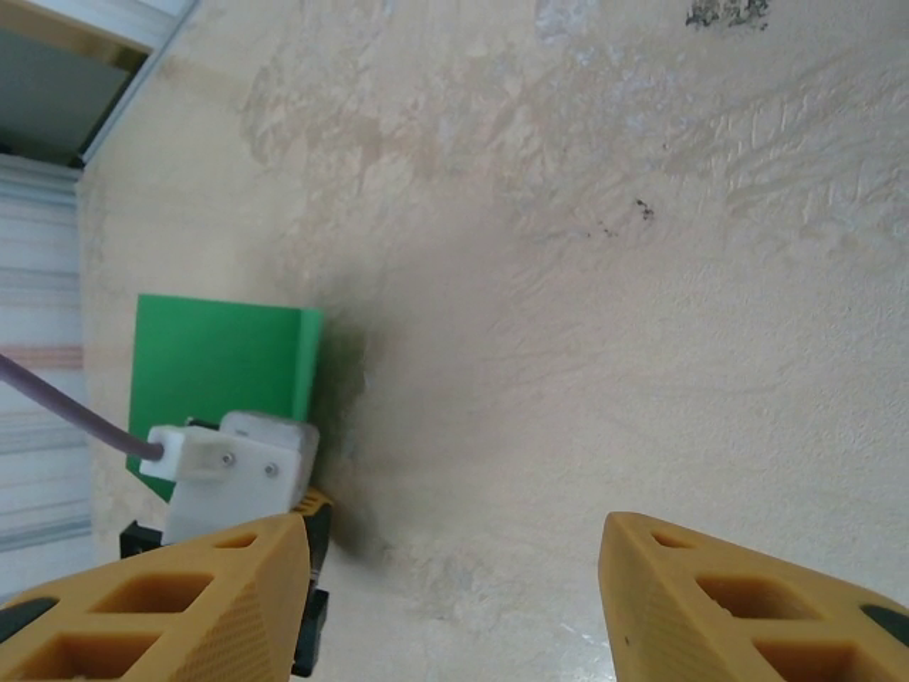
If I'm looking through this camera, how far away is the green paper at x=213, y=372? Answer in a sentence.

The distance from the camera to the green paper at x=213, y=372 is 309 mm.

How much left-right adjustment before the fingers are lined up with the green paper at x=213, y=372? Answer in a sentence.

The off-center distance of the green paper at x=213, y=372 from the gripper centerline is 135 mm to the left.

